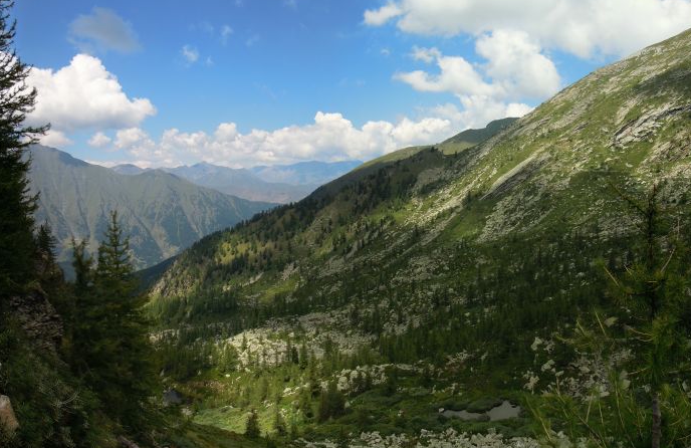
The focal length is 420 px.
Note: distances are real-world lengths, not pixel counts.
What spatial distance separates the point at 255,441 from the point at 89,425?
40261 millimetres

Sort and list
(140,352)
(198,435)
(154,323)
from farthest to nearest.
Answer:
1. (198,435)
2. (154,323)
3. (140,352)

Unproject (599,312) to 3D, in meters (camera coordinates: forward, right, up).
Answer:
(11.77, 6.86, -2.40)

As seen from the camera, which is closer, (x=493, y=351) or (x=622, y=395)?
(x=622, y=395)

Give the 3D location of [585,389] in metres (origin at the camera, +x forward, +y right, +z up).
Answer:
(53.71, 29.55, -20.41)

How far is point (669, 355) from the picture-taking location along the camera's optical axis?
1031cm

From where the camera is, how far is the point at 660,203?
11.6 meters

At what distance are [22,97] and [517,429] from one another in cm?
5657

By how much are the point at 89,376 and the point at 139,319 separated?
609 centimetres

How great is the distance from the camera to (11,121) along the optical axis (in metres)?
20.8

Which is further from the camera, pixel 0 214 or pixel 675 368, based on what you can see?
pixel 0 214

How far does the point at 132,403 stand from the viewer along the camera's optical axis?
25.9m

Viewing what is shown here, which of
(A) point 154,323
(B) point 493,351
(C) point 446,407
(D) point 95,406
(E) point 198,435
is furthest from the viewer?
(B) point 493,351

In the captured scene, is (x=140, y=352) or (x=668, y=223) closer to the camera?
(x=668, y=223)

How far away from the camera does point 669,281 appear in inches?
399

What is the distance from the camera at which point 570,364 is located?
6260 centimetres

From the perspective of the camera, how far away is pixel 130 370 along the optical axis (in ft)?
90.8

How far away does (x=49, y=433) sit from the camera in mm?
13864

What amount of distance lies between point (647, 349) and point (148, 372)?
28083mm

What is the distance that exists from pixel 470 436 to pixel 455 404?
14423 millimetres

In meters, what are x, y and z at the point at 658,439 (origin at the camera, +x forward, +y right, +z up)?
(10.37, 7.40, -5.10)

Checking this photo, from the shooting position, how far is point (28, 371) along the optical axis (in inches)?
619

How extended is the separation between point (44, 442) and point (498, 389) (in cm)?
6703
